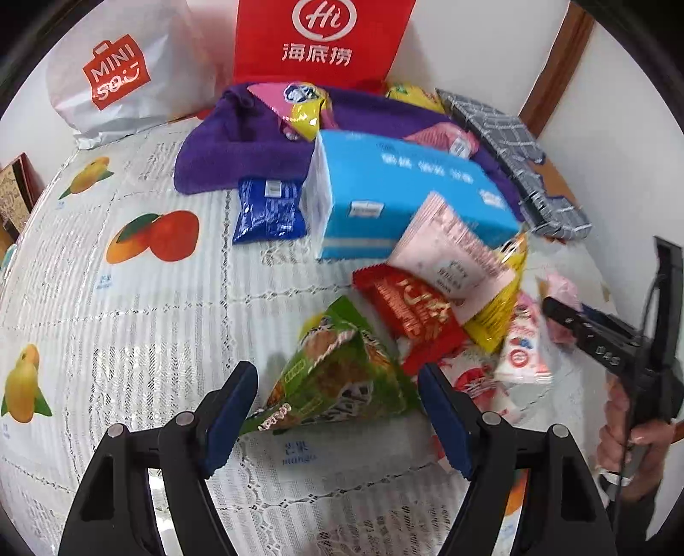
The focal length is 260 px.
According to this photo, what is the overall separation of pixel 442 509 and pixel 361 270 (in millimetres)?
157

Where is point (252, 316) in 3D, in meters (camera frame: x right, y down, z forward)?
(-0.050, 0.011, 0.147)

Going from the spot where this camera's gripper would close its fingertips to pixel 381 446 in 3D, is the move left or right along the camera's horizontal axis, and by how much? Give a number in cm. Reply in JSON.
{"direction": "right", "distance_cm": 2.4}

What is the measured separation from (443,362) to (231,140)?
0.248m

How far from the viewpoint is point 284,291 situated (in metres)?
0.159

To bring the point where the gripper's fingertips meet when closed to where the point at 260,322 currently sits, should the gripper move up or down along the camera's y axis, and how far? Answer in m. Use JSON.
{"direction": "up", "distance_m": 0.020}

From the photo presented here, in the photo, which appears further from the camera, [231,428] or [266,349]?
[266,349]

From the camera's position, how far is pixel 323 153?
0.148 metres

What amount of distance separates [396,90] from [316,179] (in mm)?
320

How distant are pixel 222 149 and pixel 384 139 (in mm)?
125

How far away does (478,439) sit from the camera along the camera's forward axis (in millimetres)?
63

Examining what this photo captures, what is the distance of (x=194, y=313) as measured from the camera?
140mm

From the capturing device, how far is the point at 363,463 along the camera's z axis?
0.381ft

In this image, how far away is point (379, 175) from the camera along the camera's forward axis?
144mm

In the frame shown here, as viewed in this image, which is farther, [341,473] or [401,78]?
[401,78]

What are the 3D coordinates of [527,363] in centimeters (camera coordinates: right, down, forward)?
(11.8, 4.1, 12.8)

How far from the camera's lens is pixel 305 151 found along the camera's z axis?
186mm

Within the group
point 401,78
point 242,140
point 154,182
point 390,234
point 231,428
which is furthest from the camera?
point 401,78

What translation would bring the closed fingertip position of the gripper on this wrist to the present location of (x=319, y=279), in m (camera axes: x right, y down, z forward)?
(-0.011, -0.046, 0.038)

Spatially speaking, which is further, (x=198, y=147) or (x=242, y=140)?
(x=242, y=140)

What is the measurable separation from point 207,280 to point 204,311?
22 millimetres

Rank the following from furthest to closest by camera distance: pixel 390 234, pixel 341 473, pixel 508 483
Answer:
pixel 390 234 > pixel 341 473 > pixel 508 483

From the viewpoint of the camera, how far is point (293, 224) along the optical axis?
17.6cm

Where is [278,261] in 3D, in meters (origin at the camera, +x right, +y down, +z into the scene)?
(-0.038, -0.023, 0.169)

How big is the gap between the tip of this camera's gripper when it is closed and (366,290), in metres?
0.050

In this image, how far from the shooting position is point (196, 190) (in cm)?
18.4

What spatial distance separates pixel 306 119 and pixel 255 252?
144 millimetres
